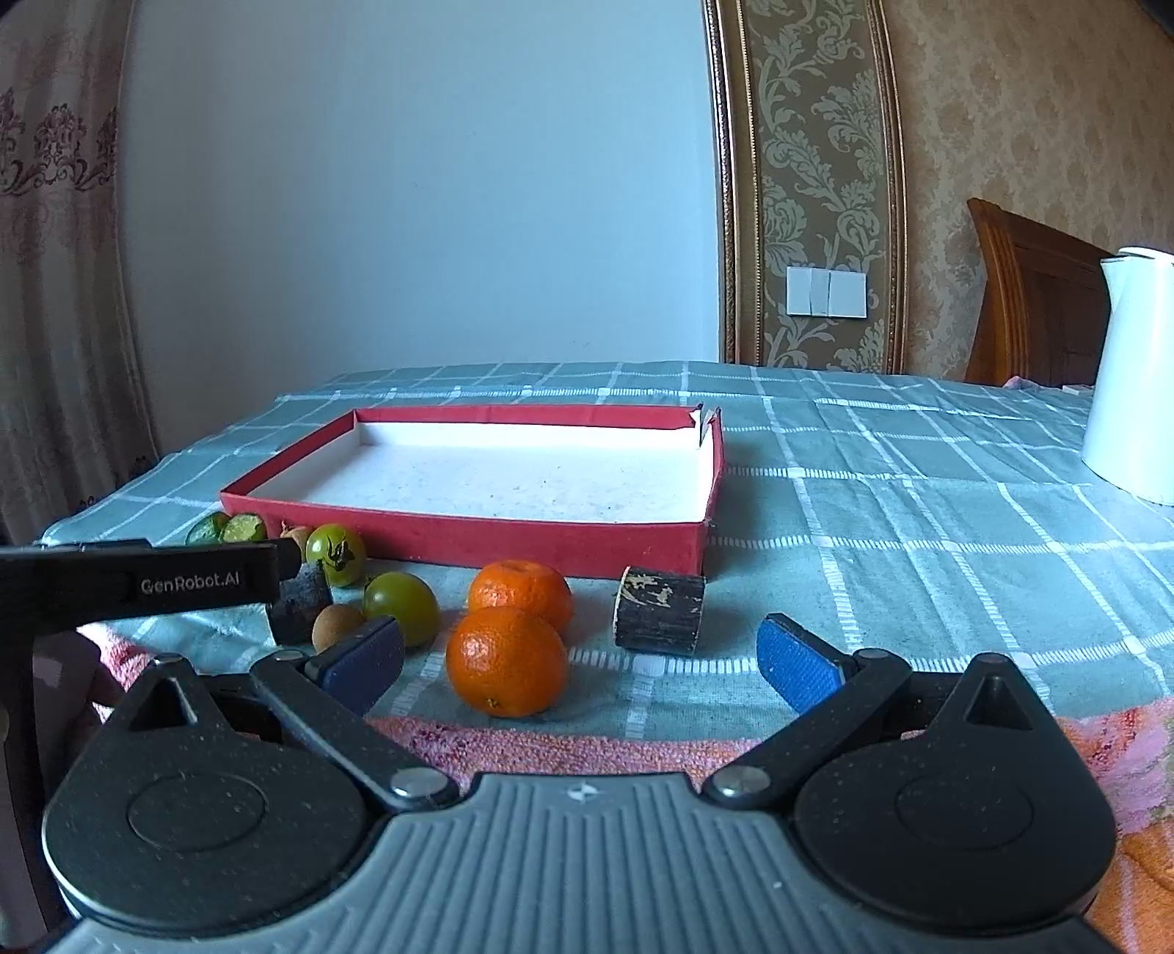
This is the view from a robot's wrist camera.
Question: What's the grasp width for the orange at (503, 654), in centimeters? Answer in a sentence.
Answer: For the orange at (503, 654), the width is 4.3 centimeters.

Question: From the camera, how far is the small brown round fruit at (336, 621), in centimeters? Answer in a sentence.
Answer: From the viewpoint of this photo, the small brown round fruit at (336, 621) is 21.6 centimeters away.

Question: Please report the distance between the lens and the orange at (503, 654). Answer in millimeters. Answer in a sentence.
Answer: Seen from the camera, the orange at (503, 654) lies at a depth of 178 millimeters.

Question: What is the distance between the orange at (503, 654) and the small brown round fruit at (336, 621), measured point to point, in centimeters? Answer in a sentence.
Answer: In the real scene, the orange at (503, 654) and the small brown round fruit at (336, 621) are separated by 8.8 centimeters, point to point.

